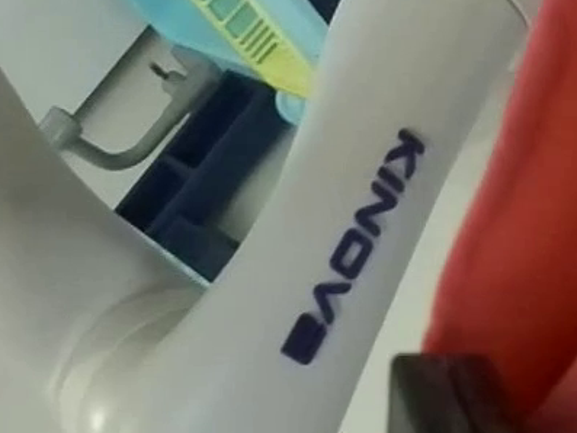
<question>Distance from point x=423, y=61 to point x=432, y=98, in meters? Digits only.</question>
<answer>0.014</answer>
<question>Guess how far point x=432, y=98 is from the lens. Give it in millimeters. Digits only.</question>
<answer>409</answer>
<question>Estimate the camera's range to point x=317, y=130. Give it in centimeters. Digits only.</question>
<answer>40.7</answer>
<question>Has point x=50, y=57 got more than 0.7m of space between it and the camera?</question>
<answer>yes</answer>
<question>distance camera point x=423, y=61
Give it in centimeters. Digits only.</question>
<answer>40.8</answer>
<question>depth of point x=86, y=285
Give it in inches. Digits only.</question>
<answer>16.5</answer>
